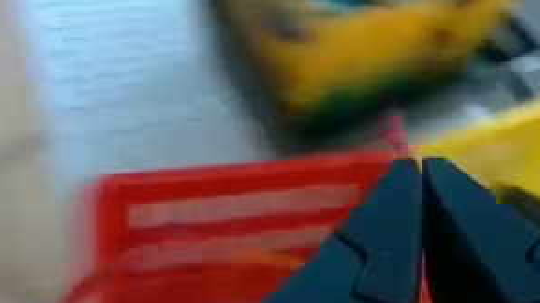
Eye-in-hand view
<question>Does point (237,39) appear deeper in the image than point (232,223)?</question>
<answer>Yes</answer>
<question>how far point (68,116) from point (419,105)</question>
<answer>Around 157 millimetres</answer>
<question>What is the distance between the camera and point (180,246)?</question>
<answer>Around 217 millimetres</answer>
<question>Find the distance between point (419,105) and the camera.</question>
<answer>Around 281 millimetres</answer>
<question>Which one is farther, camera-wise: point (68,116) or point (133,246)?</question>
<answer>Point (68,116)</answer>
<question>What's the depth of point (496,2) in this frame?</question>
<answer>Around 248 millimetres</answer>
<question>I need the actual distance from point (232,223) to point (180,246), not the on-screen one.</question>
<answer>Around 19 millimetres</answer>
